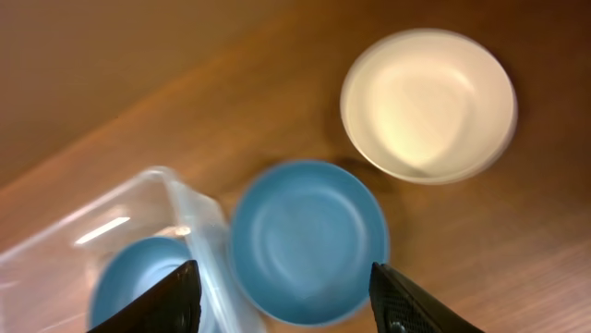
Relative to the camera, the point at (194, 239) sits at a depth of 31.3 cm.
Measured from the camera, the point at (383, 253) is 37.4 cm away.
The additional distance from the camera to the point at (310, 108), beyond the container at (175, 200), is 13.6 cm.
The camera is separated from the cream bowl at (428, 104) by 41.4 cm.
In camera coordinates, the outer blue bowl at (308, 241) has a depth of 41.2 cm.
